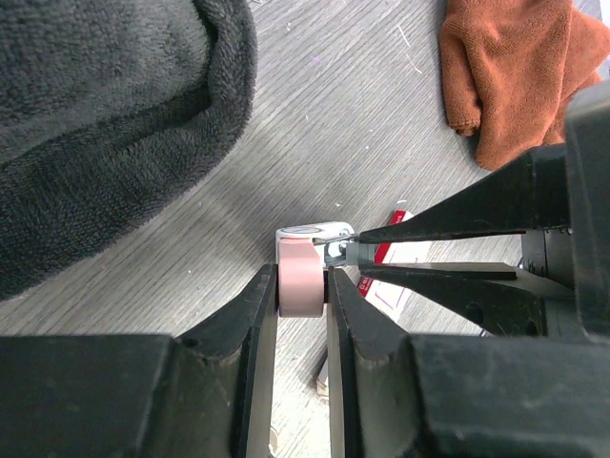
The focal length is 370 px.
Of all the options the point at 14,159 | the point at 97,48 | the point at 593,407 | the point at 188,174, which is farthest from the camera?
the point at 188,174

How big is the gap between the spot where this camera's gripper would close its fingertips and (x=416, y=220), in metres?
0.057

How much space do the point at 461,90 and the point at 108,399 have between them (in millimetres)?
303

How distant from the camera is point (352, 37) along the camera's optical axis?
0.748 feet

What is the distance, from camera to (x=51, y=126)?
3.47 inches

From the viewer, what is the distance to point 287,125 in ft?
0.674

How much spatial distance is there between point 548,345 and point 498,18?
0.983 feet

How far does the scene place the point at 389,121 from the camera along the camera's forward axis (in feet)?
0.834

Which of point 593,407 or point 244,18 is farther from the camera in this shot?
point 244,18

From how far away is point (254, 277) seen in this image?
127 millimetres

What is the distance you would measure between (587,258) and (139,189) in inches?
4.74

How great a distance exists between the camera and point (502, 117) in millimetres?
286

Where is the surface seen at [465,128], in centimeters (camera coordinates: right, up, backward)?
(12.5, 8.0, -29.0)

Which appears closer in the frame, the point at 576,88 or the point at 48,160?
the point at 48,160

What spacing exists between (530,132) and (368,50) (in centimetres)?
15.5

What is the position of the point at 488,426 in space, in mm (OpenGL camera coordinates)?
(15, -16, -30)

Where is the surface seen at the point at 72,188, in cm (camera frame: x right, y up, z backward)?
(-6.6, 1.2, -10.5)

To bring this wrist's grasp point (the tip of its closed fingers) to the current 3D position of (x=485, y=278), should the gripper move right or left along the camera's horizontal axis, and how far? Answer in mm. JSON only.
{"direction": "right", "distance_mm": 69}

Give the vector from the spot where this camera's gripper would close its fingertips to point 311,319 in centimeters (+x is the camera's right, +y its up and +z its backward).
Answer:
(0.6, -3.7, -7.8)

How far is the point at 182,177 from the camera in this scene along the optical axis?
0.376 feet

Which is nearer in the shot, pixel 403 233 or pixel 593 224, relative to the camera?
pixel 593 224

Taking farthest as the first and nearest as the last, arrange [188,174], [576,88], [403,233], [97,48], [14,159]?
[576,88] > [403,233] > [188,174] > [14,159] > [97,48]

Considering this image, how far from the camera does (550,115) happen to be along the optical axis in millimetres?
291

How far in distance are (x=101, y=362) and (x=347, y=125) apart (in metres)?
0.218

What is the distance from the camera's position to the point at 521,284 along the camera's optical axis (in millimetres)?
120

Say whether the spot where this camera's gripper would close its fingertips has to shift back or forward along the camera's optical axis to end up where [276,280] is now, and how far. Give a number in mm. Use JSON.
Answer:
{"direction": "back", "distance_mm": 21}

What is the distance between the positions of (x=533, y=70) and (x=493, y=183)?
0.713ft
